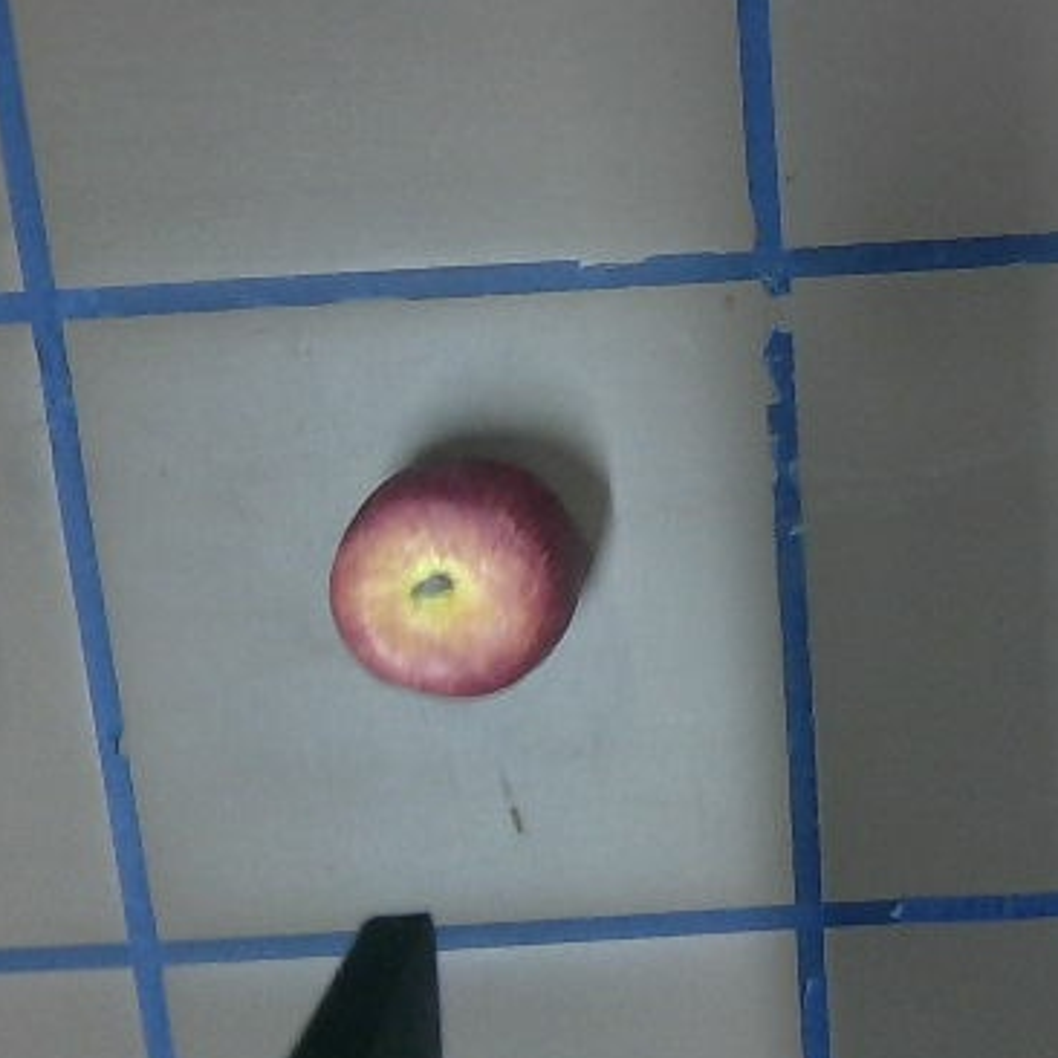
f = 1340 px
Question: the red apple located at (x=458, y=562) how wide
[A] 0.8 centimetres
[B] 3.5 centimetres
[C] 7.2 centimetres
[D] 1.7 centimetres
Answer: [C] 7.2 centimetres

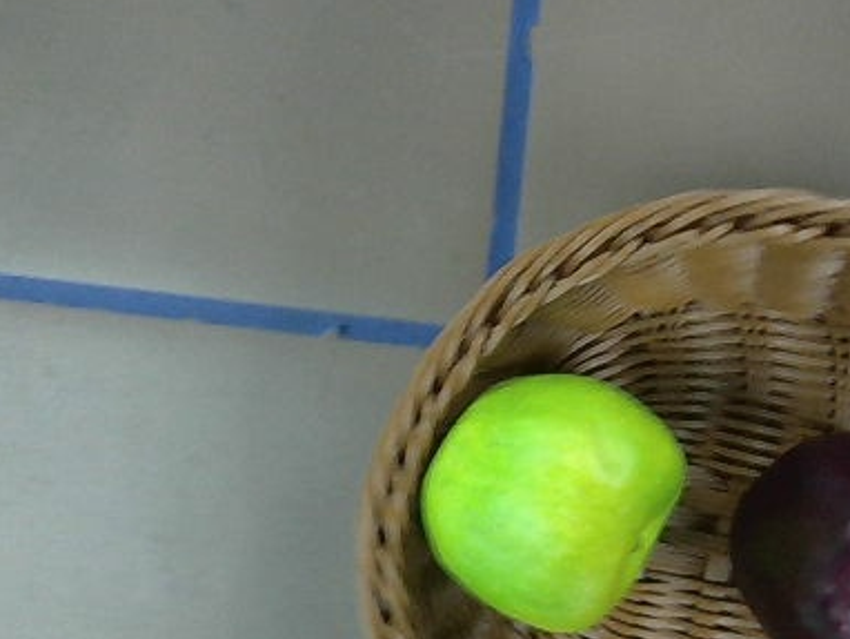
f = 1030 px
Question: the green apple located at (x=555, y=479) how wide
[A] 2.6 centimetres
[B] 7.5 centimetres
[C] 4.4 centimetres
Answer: [B] 7.5 centimetres

